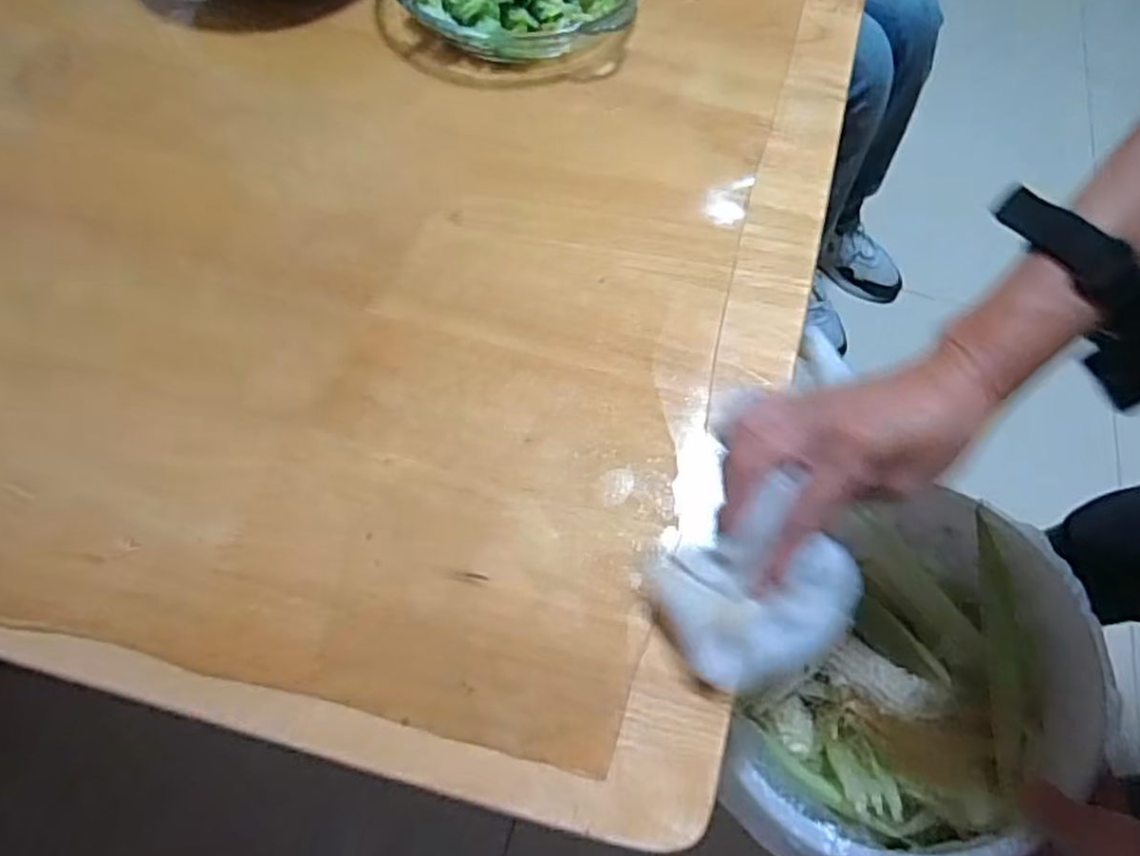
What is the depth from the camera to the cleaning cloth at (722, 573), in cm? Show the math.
Edge pixels: (678, 653), (841, 545)
True span parallel to the image plane ~ 8.9 cm
Span in pixels = sqrt((841 - 678)**2 + (653 - 545)**2) = 196 px
Focal length ~ 730 px
Distance = focal length * true span / span in pixels = 730 * 8.9 / 196 = 33.1 cm
